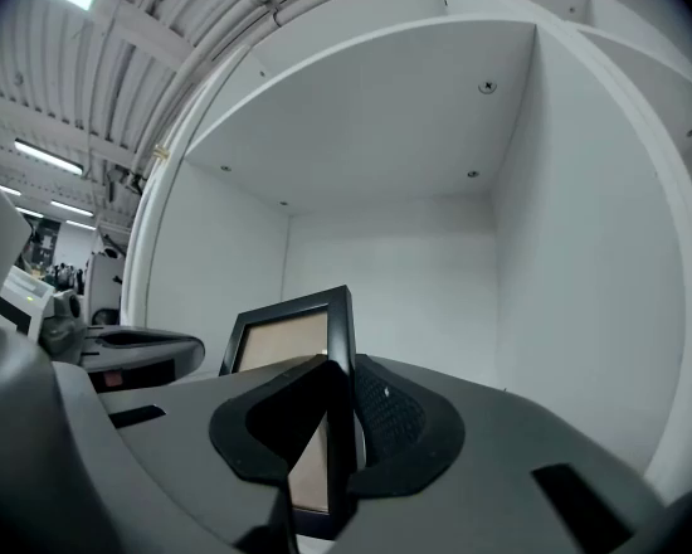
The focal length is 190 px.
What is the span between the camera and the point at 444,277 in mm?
256

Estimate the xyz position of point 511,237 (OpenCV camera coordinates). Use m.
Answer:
(0.194, -0.044, 0.179)

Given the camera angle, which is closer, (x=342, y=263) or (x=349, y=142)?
(x=349, y=142)

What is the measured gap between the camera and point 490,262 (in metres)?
0.229

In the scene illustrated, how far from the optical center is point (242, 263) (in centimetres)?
29.5

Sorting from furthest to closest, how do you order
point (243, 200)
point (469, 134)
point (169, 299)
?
point (243, 200) > point (169, 299) > point (469, 134)

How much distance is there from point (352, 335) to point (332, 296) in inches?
1.24

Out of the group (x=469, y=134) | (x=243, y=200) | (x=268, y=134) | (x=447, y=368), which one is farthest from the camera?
(x=243, y=200)

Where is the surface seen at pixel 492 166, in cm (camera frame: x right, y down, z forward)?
(17.8, -12.9, 17.4)

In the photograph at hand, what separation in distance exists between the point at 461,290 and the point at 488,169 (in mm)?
162

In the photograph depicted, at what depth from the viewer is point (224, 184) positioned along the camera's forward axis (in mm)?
248

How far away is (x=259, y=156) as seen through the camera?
19.5 centimetres

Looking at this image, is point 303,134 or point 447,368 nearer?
point 303,134

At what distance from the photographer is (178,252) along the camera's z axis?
197 millimetres

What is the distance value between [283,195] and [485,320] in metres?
0.365

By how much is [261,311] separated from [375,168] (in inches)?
8.26

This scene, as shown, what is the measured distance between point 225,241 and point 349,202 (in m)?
0.214

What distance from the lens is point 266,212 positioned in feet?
1.095

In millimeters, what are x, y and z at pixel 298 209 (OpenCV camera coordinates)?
(-92, -132, 350)

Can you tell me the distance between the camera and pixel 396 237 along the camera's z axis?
0.292m

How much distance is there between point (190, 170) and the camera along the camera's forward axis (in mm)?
195

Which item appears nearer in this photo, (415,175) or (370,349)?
(415,175)

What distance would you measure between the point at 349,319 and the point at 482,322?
0.698 feet
